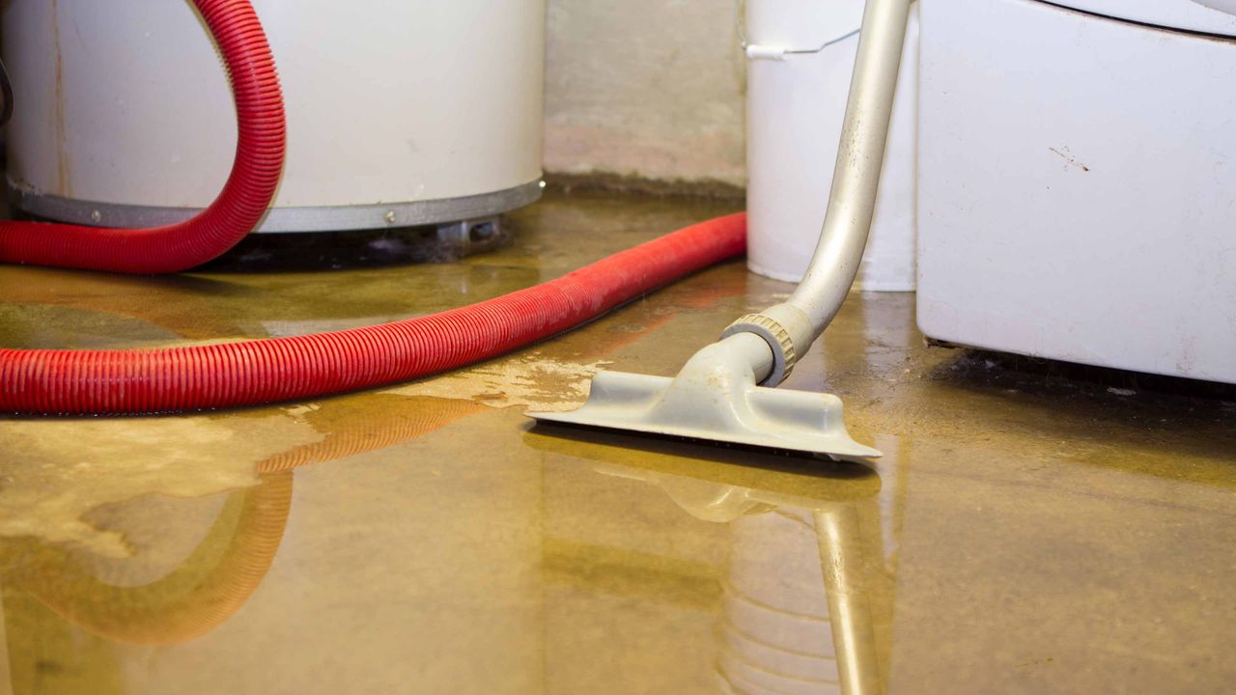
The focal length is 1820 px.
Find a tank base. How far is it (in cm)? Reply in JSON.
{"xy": [286, 216], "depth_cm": 190.6}
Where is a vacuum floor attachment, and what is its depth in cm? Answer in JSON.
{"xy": [716, 408], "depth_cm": 135.1}
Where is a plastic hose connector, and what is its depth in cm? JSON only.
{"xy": [777, 337], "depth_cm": 142.1}
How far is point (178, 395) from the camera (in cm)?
142.2
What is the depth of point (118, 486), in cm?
128.3
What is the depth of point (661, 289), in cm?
195.6
